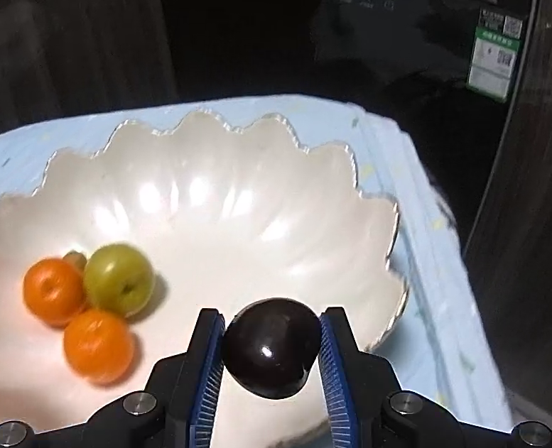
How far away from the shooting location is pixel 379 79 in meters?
0.456

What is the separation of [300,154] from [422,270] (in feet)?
0.385

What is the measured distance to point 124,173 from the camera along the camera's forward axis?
13.22 inches

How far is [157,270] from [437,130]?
1.054 ft

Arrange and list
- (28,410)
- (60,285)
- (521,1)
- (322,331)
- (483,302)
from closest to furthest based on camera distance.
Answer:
(322,331)
(28,410)
(60,285)
(521,1)
(483,302)

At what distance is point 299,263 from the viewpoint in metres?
0.289

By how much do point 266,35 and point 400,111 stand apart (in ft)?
0.712

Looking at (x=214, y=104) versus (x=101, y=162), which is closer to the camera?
(x=101, y=162)

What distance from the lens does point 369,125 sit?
0.391m

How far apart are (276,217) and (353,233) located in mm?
68

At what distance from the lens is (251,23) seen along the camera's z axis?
0.549 metres

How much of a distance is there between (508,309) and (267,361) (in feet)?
1.640

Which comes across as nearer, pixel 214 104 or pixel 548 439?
pixel 548 439

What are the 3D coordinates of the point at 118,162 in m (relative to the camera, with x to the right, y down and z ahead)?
(-0.127, -0.049, 0.334)

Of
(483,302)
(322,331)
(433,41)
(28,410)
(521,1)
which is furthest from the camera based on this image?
(483,302)

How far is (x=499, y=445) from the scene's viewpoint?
0.065m

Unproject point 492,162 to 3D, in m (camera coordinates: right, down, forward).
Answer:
(0.224, -0.061, 0.406)

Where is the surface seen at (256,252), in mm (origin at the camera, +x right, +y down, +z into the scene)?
(-14, 20, 308)

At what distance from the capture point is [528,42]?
30.5cm

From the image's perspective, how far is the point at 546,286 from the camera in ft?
1.405

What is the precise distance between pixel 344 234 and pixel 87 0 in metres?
0.618

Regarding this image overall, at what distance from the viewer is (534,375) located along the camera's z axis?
1.690 ft
